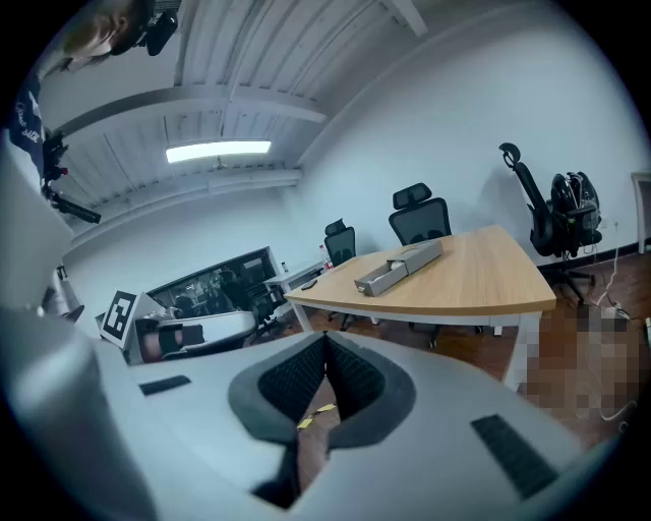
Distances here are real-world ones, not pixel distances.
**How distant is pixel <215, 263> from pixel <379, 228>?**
About 2.89 m.

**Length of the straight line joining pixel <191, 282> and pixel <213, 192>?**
About 1.67 m.

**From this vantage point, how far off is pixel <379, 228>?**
About 2.05 m.

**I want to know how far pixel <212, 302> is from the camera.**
About 2.46 m.

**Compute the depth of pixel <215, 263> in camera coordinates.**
About 2.50 m.

